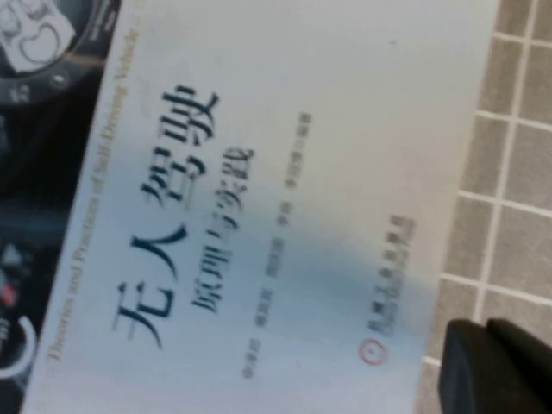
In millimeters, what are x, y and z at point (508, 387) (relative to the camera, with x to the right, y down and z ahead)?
(38, 28, 86)

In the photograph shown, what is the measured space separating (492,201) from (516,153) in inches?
1.01

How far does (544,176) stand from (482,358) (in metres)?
0.18

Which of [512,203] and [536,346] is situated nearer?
[536,346]

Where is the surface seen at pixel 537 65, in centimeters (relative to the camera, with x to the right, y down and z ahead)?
(12.6, -7.4, 25.3)

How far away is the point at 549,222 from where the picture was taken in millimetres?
245

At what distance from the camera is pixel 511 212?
247 mm

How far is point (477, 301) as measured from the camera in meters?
0.24

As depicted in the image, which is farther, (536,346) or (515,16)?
(515,16)

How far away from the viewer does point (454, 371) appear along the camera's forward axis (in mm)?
109

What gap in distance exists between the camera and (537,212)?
0.806 ft

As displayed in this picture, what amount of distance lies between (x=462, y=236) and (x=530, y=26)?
10.8cm

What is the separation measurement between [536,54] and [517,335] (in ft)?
0.64

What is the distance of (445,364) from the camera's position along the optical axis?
0.12 m

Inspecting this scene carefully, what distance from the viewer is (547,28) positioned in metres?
0.26

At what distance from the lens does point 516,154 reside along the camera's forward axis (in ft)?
0.82

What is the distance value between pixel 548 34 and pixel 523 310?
133 millimetres

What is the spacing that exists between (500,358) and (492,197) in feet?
0.55

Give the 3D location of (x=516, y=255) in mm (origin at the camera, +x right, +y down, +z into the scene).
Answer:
(112, 17, 245)

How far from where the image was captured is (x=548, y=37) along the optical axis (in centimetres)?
25.4
